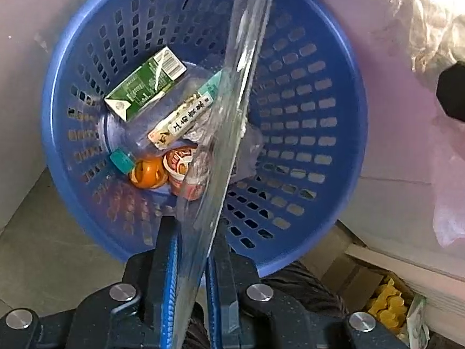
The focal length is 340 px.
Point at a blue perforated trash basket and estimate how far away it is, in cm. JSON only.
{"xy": [301, 105], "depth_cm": 32.0}
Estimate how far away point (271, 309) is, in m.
0.070
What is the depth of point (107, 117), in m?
0.379
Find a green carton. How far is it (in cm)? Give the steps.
Pixel: (145, 83)
Edges: (113, 113), (177, 58)
Apparent span = √((177 - 113)² + (113 - 58)²) = 84 px
True span ≈ 9.4 cm
Distance from the camera = focal length · true span / apparent span = 340 · 9.4 / 84 = 38.0 cm
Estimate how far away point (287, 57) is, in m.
0.310
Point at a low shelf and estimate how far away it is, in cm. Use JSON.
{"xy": [431, 315], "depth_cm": 62.0}
